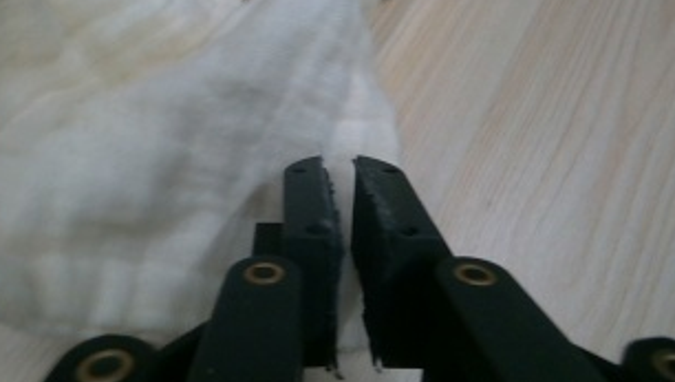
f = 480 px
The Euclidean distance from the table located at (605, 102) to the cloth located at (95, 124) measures 139 mm.
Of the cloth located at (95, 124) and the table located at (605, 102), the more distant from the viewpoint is the table.
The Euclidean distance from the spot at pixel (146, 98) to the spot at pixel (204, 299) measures 42 mm.
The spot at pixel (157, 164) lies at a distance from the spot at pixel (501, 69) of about 102 mm.
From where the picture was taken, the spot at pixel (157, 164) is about 92 mm away.
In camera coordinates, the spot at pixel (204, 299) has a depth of 88 mm.
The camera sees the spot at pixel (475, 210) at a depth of 126 mm.
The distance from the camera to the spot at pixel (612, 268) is 129 mm.
